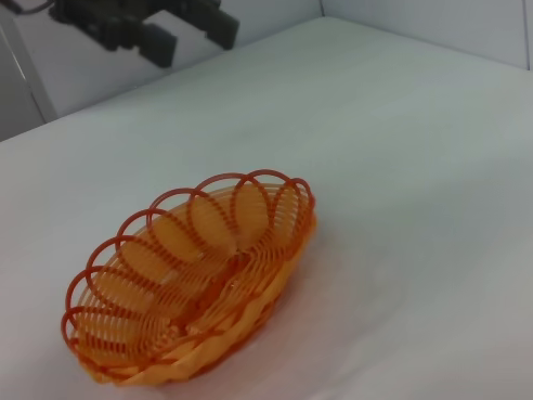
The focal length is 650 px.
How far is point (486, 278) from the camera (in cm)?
38.8
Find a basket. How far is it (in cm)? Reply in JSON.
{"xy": [182, 288], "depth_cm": 43.6}
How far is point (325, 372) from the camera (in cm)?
35.4
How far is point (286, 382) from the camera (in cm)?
35.5
